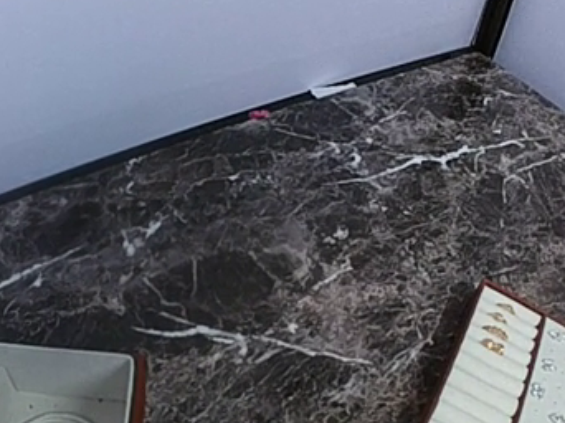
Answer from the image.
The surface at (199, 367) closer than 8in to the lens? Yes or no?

no

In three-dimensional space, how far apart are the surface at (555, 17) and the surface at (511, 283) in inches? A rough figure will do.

The vector from the surface at (555, 17) to the surface at (511, 283) has a length of 20in.

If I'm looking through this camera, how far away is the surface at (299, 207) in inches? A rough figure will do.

The estimated depth of the surface at (299, 207) from the camera is 20in.

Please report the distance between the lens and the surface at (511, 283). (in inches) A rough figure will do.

From where the picture was taken, the surface at (511, 283) is about 19in away.

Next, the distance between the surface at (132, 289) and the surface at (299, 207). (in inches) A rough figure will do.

In the real scene, the surface at (132, 289) and the surface at (299, 207) are separated by 7in, point to point.

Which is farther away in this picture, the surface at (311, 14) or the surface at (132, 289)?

Between the surface at (132, 289) and the surface at (311, 14), the one that lies farther from the camera is the surface at (311, 14).

